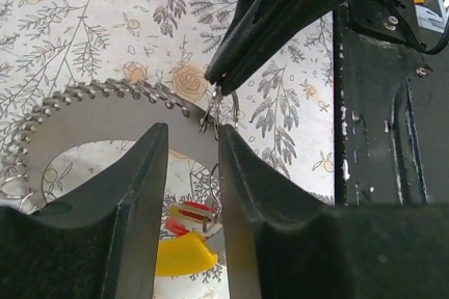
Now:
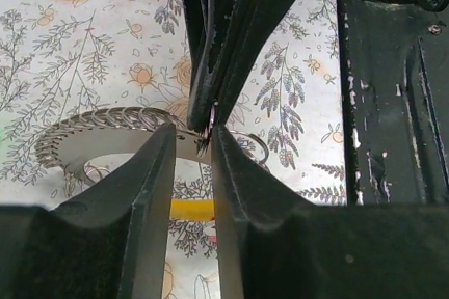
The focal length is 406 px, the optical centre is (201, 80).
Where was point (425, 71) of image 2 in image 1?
[411, 111]
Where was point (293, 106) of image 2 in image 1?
[287, 129]
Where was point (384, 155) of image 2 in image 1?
[371, 189]
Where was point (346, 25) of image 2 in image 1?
[341, 55]
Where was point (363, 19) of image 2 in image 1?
[357, 51]
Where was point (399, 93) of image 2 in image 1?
[387, 130]
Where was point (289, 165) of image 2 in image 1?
hidden
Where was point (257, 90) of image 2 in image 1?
[253, 108]
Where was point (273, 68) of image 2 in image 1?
[270, 87]
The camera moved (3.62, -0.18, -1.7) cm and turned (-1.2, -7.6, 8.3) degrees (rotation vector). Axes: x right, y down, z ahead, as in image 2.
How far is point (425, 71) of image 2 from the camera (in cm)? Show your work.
Match in image 1: (411, 111)
Lens distortion: small
Corrected for the turn = (411, 111) rotated by (1.2, 7.6, -8.3) degrees = (486, 67)
Disparity in x = 486 - 425 = 61 px
Pixels from centre = 486 - 201 = 285 px
Depth = (focal length * move right - pixels from centre * move ahead) / disparity = (406 * 3.62 - 285 * (-1.7)) / 61 = (1469.72 - (-484.5)) / 61 = 1954.22 / 61 = 32.0 cm
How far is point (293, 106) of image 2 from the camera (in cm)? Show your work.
Match in image 1: (287, 129)
Lens distortion: small
Corrected for the turn = (287, 129) rotated by (1.2, 7.6, -8.3) degrees = (351, 105)
Disparity in x = 351 - 293 = 58 px
Pixels from centre = 351 - 201 = 150 px
Depth = (focal length * move right - pixels from centre * move ahead) / disparity = (406 * 3.62 - 150 * (-1.7)) / 58 = (1469.72 - (-255)) / 58 = 1724.72 / 58 = 29.7 cm
